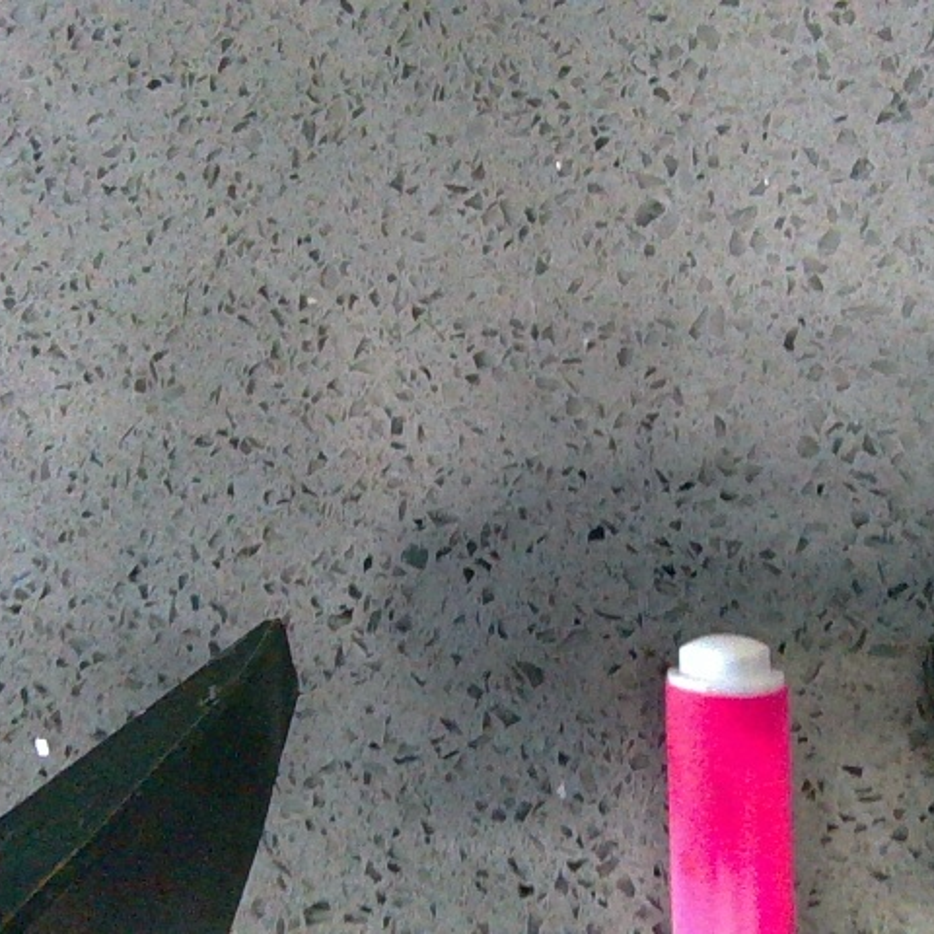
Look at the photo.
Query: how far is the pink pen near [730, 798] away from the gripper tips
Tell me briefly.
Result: Something like 0.024 m.
